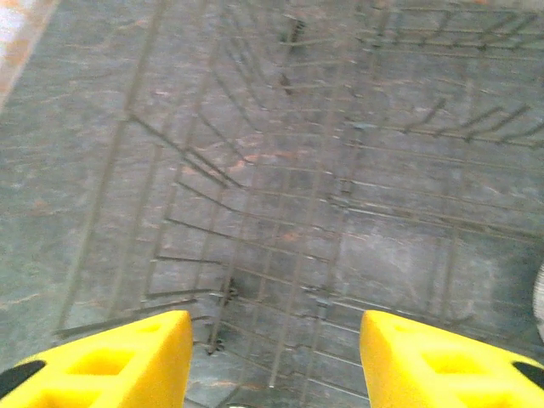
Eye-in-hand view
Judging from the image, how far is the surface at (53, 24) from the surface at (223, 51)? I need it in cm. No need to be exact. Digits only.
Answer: 34
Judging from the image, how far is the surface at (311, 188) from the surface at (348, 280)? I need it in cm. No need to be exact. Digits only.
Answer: 11
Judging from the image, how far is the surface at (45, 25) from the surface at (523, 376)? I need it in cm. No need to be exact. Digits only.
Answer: 76
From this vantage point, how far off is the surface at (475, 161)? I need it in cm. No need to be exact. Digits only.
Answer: 35
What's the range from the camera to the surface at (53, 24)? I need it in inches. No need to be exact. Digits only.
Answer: 22
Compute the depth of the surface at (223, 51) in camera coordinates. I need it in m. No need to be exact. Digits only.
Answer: 0.47
